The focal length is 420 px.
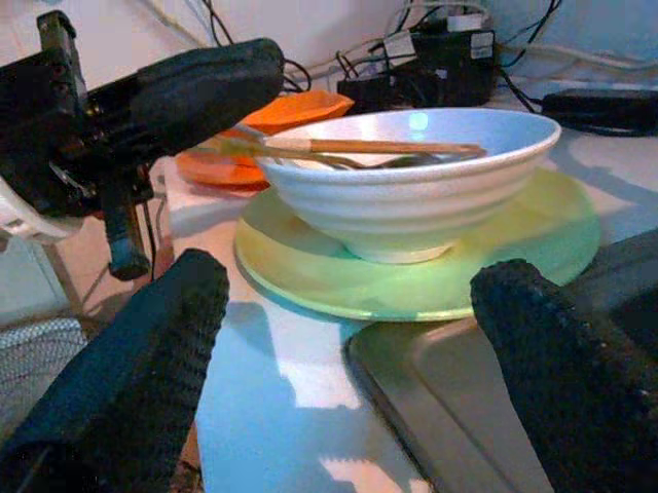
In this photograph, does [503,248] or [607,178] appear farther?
[607,178]

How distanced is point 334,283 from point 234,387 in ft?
0.22

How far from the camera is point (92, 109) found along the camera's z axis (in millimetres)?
162

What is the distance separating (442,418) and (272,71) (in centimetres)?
14.5

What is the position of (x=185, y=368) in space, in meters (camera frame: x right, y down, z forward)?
(-0.025, 0.023, 0.074)

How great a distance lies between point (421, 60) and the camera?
638 mm

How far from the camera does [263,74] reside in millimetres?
162

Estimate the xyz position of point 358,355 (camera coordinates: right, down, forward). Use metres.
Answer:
(0.014, 0.049, 0.175)

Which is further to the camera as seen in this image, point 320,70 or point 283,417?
point 320,70

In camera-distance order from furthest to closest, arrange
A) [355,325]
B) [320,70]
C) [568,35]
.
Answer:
1. [320,70]
2. [568,35]
3. [355,325]

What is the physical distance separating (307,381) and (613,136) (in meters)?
0.44

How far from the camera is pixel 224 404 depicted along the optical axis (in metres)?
0.17

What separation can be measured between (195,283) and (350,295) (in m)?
0.12

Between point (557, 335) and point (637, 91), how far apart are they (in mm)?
522

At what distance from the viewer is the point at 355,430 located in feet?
0.48

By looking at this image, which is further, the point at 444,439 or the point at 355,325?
the point at 355,325

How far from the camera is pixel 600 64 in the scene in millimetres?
494

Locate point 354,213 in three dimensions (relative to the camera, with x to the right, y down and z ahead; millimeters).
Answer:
(13, -12, 178)

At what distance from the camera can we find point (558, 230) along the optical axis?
228 millimetres

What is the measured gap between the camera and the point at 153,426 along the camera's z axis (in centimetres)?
6.4

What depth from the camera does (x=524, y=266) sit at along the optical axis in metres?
0.09

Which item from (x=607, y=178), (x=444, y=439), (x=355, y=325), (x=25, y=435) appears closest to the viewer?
(x=25, y=435)

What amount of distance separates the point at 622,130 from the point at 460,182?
0.39 meters
